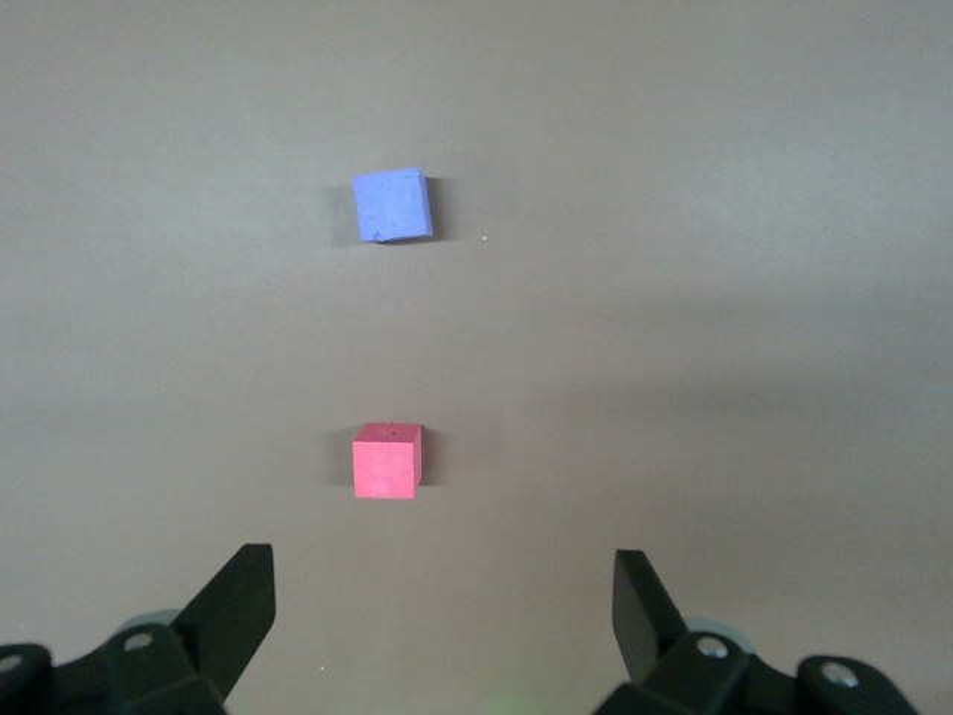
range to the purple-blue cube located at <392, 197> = 520 mm.
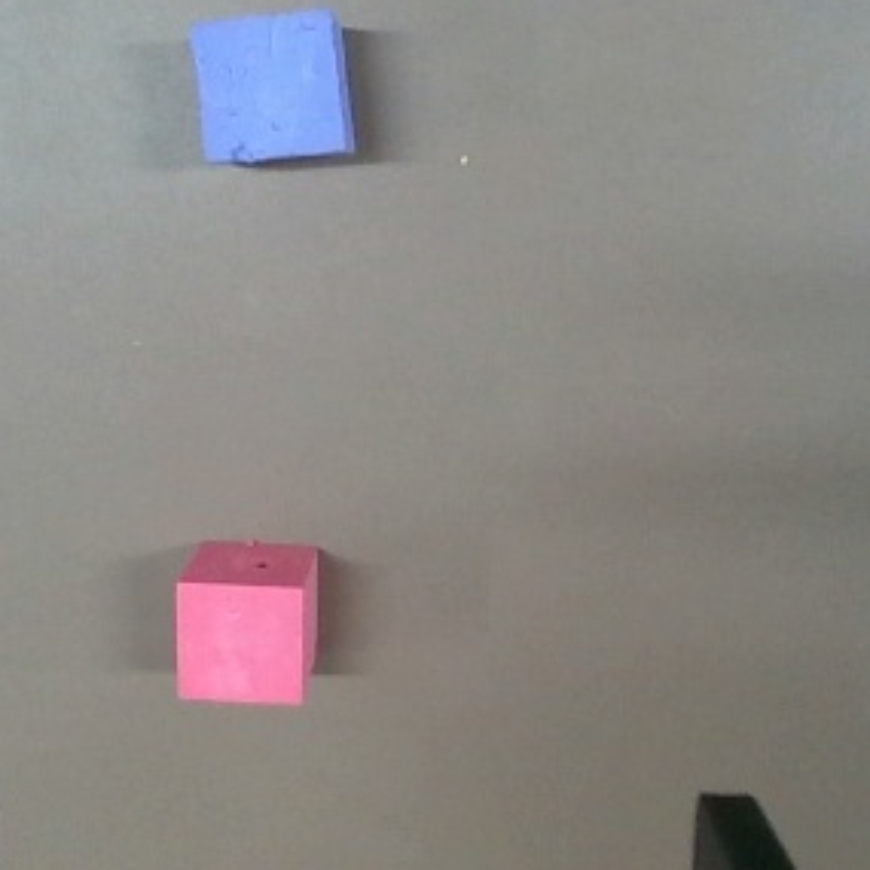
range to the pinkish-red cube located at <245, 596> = 551 mm.
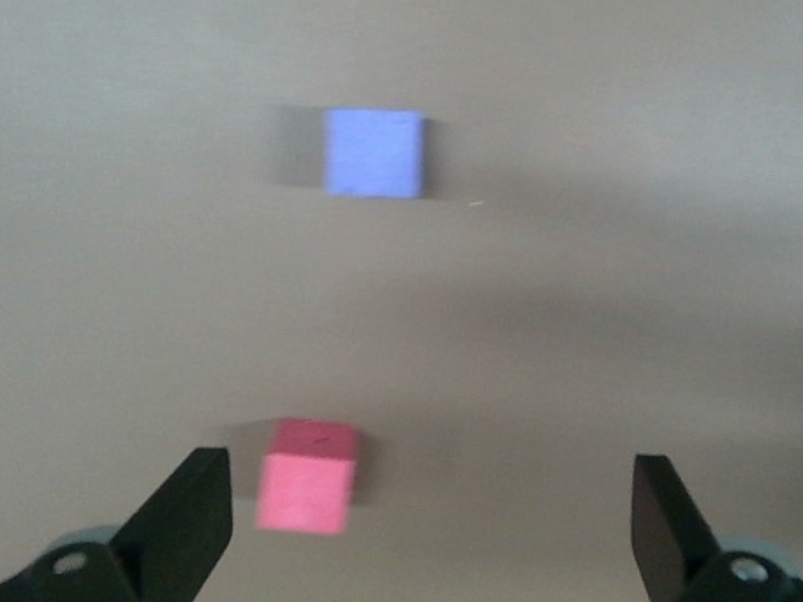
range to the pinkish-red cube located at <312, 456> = 498 mm.
